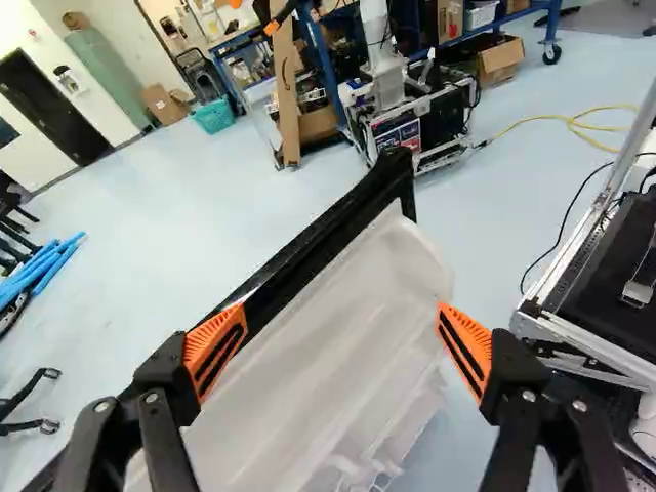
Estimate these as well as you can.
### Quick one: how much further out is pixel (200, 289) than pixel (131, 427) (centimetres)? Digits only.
136

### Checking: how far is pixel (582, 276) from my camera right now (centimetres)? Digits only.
39

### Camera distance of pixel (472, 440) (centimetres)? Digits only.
67

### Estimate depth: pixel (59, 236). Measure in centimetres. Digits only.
288

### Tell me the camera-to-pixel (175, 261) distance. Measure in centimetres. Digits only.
173

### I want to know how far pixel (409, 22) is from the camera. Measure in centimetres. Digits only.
169

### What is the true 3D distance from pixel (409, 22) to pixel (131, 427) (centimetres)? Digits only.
241

